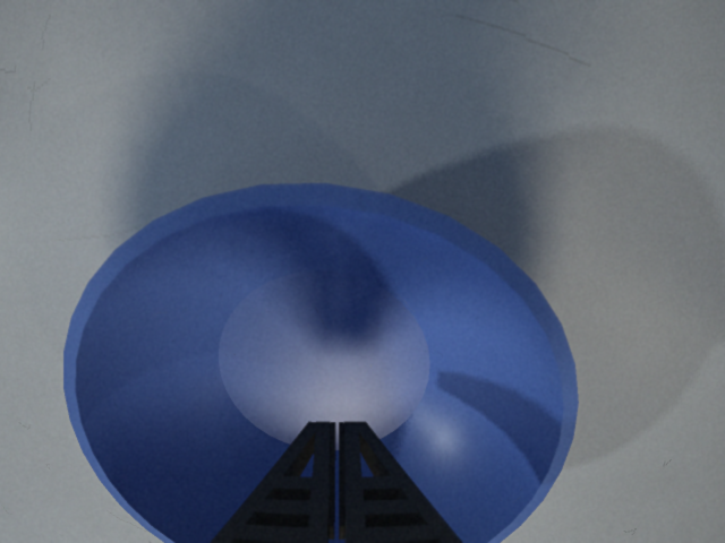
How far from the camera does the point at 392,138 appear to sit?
3.56 inches

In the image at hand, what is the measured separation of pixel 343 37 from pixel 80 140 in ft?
0.22

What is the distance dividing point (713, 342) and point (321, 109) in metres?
0.14

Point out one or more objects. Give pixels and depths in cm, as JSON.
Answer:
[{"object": "bowl", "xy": [316, 343], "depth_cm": 10.2}]

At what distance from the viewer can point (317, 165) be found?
0.303 ft

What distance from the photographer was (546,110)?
8.8 cm

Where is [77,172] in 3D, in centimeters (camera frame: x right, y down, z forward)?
(-7.0, -2.5, 9.1)

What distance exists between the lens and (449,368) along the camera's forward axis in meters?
0.10

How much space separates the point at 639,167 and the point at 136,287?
0.12 meters

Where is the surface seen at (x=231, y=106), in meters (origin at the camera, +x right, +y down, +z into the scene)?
(-0.028, -0.036, 0.088)

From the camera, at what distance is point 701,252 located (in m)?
0.10

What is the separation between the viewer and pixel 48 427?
119mm

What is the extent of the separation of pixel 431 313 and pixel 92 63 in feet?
0.33

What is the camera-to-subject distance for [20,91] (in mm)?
83

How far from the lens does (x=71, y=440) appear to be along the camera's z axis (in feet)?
0.40
